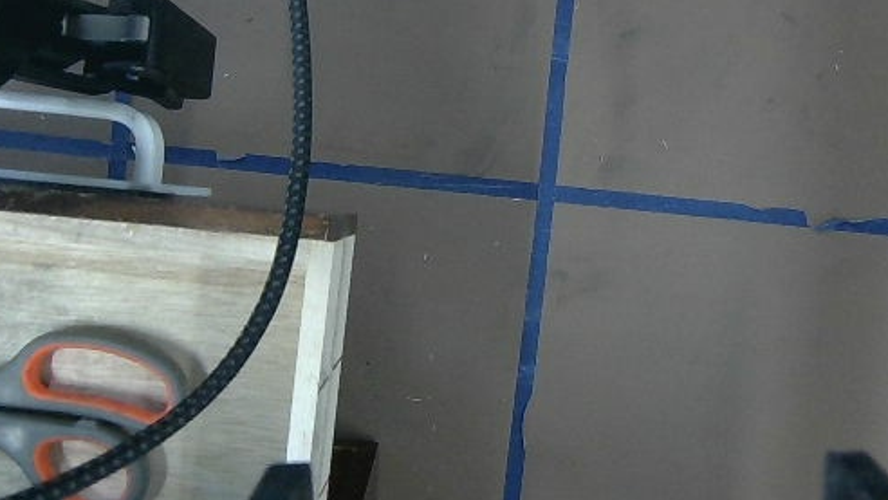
how much do we shift the wrist sideways to center the fingers on the handle at (24,383)
A rough figure will do.
22 centimeters to the left
Is the handle at (24,383) still farther away than 10 centimeters along the line the tool tip is pointing? Answer yes or no.
Yes
